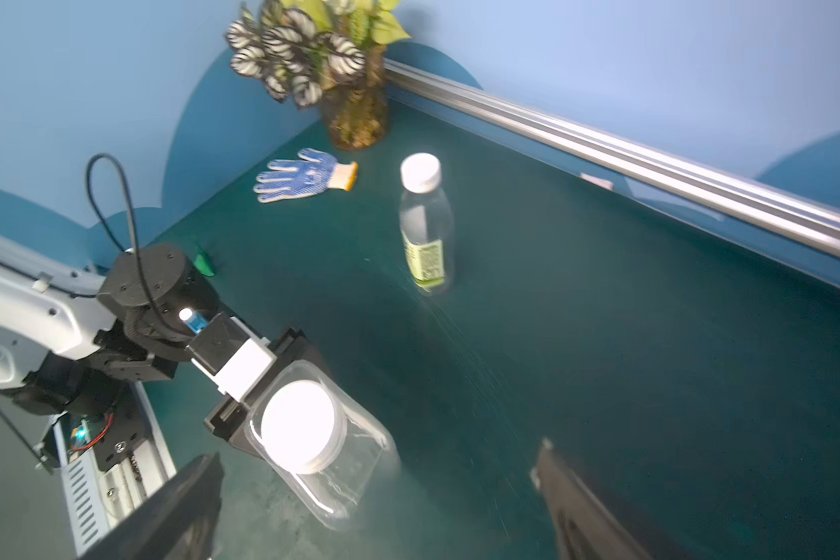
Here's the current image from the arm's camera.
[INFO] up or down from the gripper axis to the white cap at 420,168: up
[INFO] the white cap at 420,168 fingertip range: 12.3 inches
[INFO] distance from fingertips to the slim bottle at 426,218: 12.5 inches
